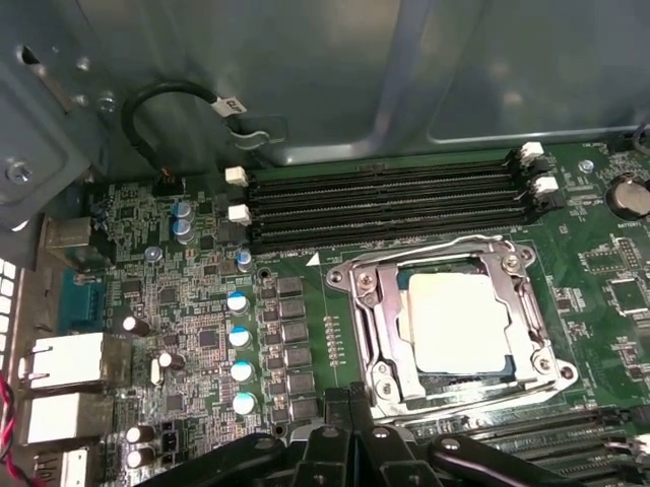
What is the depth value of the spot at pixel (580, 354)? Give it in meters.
0.179 meters
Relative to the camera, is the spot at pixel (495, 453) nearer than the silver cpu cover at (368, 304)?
yep
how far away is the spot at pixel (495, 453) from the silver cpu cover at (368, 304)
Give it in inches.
3.3 inches
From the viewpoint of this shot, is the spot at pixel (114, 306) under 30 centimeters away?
yep
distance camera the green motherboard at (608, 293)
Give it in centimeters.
19.1 centimeters
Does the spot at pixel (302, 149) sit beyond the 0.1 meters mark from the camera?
yep
